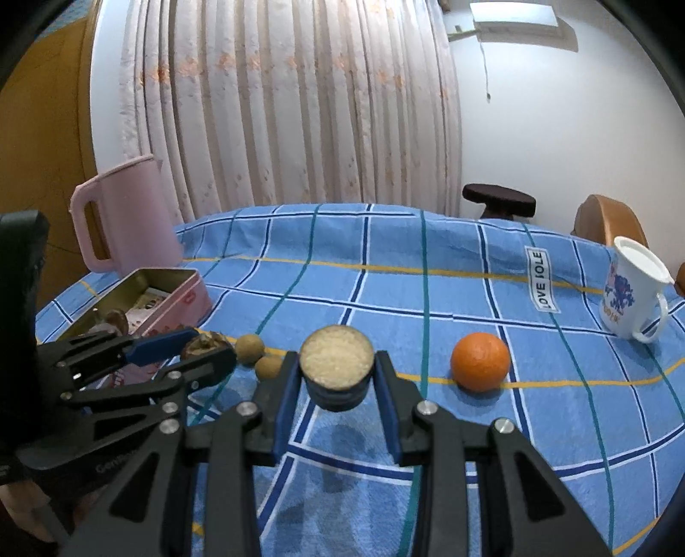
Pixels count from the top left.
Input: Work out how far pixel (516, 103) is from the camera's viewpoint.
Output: Roughly 137.0 cm.
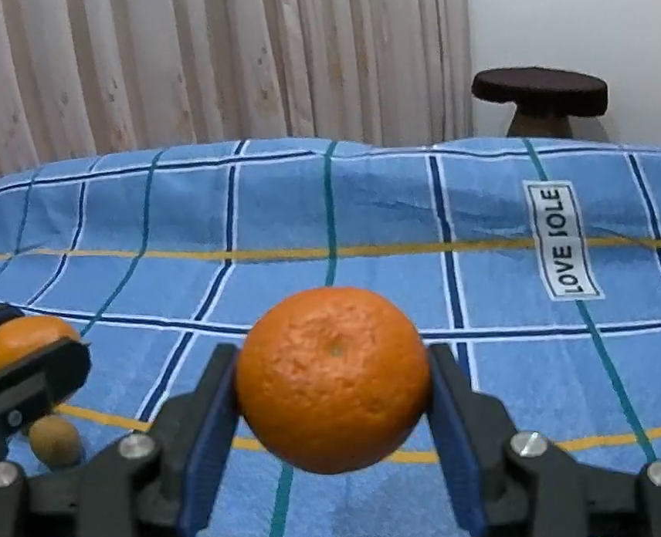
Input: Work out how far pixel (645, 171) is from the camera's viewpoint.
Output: Roughly 28.6 cm.
